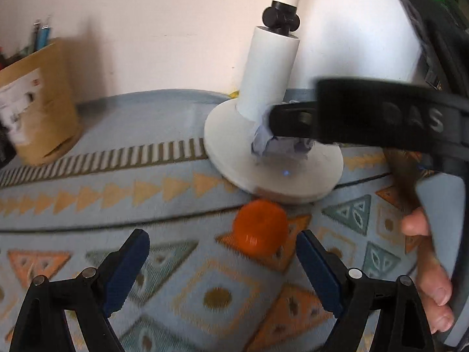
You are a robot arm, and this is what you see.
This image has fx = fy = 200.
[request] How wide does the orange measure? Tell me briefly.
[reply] Looks like 3.6cm.
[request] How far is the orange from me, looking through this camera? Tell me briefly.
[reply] It's about 11.9cm away.
